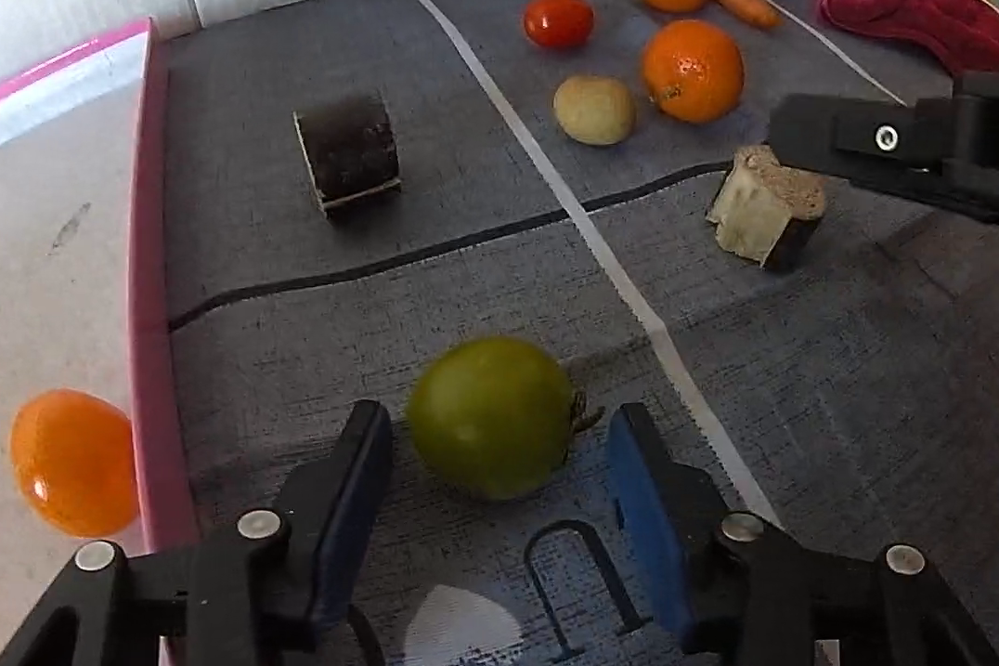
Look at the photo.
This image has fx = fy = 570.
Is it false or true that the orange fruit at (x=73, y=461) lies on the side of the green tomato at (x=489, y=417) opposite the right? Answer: true
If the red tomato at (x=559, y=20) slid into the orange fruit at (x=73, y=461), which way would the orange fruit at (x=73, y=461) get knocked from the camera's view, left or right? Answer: left
